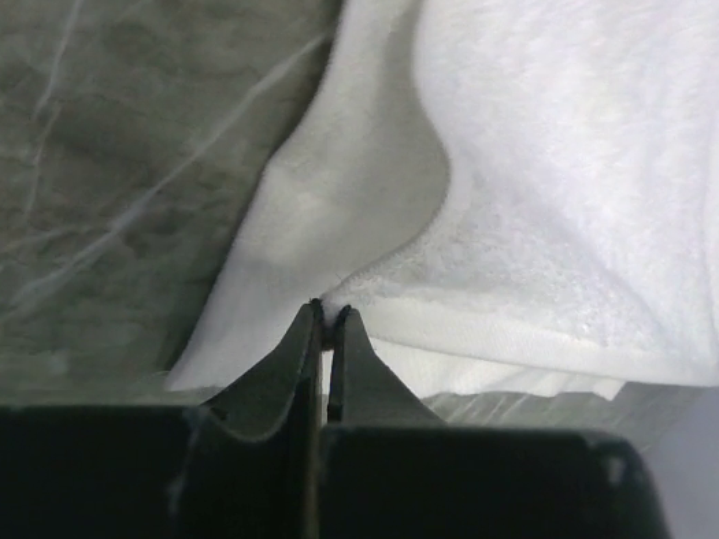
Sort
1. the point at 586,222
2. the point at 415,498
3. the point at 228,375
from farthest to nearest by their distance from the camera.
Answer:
the point at 586,222, the point at 228,375, the point at 415,498

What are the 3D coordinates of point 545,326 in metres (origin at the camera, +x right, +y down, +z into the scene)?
(0.086, 0.026, 0.248)

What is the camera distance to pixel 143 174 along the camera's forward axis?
0.132m

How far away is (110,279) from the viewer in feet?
0.468

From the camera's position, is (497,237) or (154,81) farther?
(497,237)

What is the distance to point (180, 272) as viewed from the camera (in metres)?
0.154

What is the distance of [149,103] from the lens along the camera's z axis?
124 mm

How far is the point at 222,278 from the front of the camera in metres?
0.162

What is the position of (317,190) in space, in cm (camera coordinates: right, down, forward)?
(-1.3, -2.4, 16.5)

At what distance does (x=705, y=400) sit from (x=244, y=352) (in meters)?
0.754

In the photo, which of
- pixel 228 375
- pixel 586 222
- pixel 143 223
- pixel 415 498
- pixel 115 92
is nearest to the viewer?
pixel 415 498

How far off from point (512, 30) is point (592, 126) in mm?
68

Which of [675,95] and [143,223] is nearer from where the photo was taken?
[143,223]

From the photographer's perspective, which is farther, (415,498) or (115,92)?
(115,92)

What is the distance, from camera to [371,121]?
161mm

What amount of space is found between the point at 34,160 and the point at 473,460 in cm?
12.1

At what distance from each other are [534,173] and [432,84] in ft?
0.211

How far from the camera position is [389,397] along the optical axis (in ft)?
0.281

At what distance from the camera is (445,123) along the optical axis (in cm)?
17.2

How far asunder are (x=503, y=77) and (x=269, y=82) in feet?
0.270

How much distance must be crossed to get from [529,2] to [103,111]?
13.2cm

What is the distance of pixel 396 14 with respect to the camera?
0.147 m

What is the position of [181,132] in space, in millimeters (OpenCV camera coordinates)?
(-44, -34, 132)
